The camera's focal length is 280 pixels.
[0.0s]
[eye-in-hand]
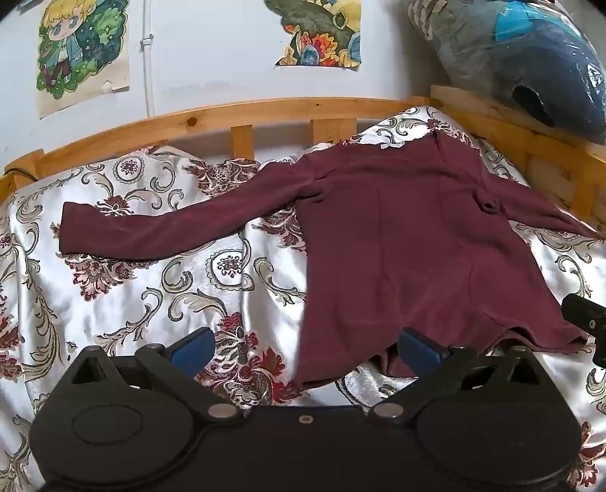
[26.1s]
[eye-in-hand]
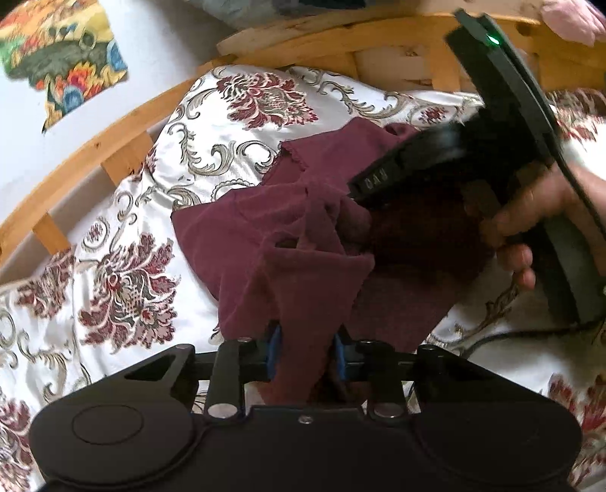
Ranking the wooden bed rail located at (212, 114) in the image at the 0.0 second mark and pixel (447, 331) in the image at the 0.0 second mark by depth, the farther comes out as the wooden bed rail located at (212, 114) in the image at the 0.0 second mark.
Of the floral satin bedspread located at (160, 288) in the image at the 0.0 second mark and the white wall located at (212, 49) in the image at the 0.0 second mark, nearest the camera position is the floral satin bedspread.
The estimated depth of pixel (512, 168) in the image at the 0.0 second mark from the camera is forty-eight centimetres.
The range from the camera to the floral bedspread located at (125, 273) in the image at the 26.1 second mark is thirty-one centimetres.
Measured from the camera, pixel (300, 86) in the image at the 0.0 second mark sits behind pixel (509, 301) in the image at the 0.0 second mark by thirty-three centimetres.
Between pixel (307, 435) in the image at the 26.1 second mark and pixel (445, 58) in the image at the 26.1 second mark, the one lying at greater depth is pixel (445, 58) in the image at the 26.1 second mark.
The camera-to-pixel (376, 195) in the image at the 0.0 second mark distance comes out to forty-six centimetres.
